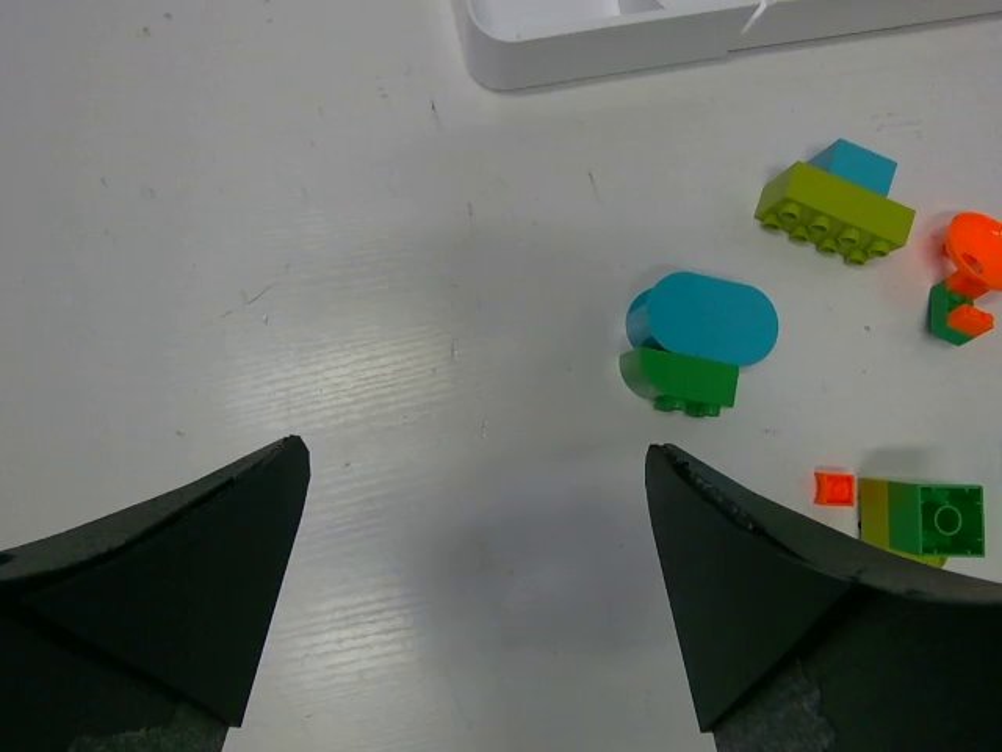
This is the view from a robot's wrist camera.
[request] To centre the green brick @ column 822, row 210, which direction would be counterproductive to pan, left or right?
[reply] Left.
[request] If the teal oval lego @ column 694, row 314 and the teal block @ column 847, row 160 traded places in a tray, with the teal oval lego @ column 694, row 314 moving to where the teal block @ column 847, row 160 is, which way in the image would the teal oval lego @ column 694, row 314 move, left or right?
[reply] Right.
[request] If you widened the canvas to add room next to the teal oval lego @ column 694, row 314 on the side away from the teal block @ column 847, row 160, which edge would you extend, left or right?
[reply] Left.
